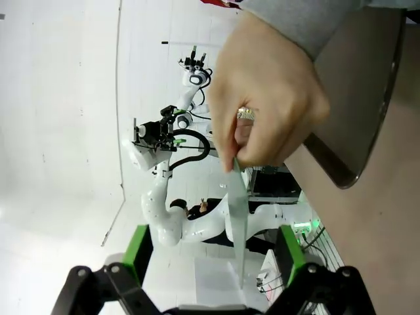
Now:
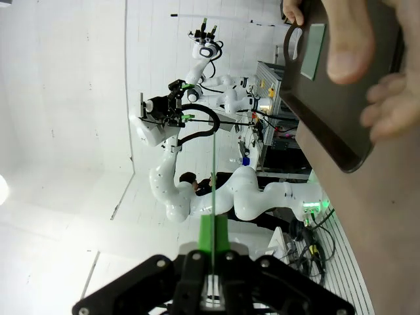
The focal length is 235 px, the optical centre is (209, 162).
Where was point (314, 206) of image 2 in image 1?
[305, 226]
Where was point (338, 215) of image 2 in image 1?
[329, 233]
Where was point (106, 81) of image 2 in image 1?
[97, 107]
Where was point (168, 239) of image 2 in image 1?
[160, 266]
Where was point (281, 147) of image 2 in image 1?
[271, 172]
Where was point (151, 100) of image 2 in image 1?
[143, 125]
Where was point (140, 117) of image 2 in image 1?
[133, 142]
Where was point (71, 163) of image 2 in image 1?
[62, 188]
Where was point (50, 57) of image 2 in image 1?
[43, 81]
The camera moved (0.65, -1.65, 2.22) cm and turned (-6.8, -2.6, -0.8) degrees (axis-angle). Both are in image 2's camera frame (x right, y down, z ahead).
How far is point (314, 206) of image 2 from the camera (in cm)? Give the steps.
Same point in image 1: (305, 226)
Lens distortion: too large to triangulate
Estimated depth ≈ 93.2 cm
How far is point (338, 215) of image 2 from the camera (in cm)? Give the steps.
Same point in image 1: (329, 233)
Lens distortion: too large to triangulate
Estimated depth ≈ 60.0 cm
